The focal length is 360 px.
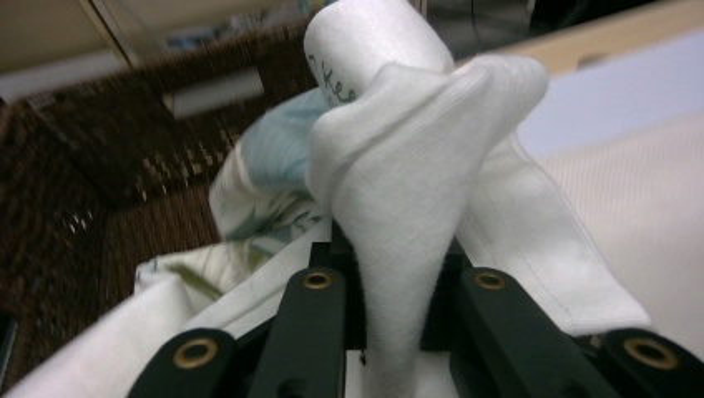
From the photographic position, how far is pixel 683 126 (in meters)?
0.312

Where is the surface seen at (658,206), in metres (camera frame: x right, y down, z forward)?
(0.230, 0.005, 0.268)

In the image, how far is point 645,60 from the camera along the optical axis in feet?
1.229

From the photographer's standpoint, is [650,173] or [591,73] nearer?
[650,173]

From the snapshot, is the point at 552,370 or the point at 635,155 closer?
the point at 552,370

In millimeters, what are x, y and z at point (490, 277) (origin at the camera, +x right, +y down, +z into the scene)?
(29, 16, 74)

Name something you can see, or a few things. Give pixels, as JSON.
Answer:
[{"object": "bunched white cotton cloth", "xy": [399, 191]}]

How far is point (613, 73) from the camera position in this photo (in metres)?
0.366

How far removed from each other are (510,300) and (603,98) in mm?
370

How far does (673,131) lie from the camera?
12.20 inches

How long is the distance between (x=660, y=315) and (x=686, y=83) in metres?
0.259

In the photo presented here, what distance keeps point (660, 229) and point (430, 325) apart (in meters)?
0.269

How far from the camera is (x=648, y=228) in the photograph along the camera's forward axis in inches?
10.19

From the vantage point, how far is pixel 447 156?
7.5 centimetres

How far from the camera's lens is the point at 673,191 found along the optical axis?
275 mm

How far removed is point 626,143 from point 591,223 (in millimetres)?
98

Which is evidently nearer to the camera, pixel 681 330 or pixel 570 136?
pixel 681 330

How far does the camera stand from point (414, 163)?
0.247ft
